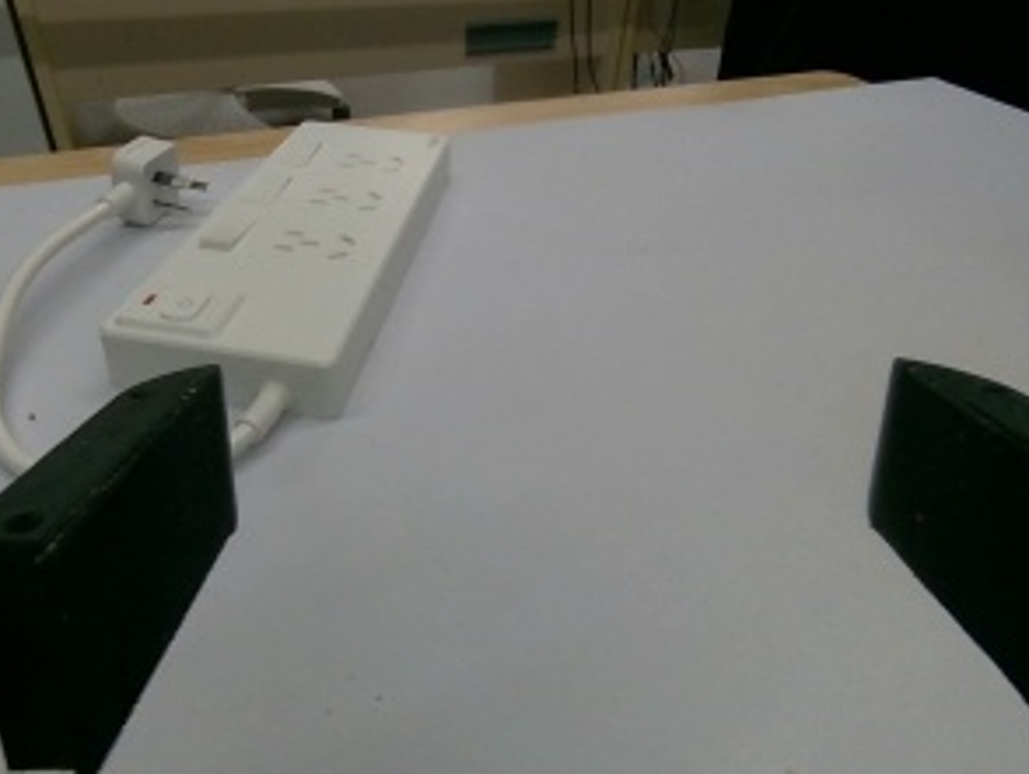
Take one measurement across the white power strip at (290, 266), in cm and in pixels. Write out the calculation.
Real span ≈ 8.9 cm
Endpoints: (202, 227), (387, 310)
Span in pixels = √((387 - 202)² + (310 - 227)²) = 203 px
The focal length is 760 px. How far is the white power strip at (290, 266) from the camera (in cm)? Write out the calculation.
Distance = focal length × real span / span in pixels = 760 × 8.9 / 203 = 33.3 cm
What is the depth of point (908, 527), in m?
0.090
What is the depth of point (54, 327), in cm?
30.5
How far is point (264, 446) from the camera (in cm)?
26.0
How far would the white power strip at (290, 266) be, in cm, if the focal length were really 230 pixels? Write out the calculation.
Distance = focal length × real span / span in pixels = 230 × 8.9 / 203 = 10.1 cm
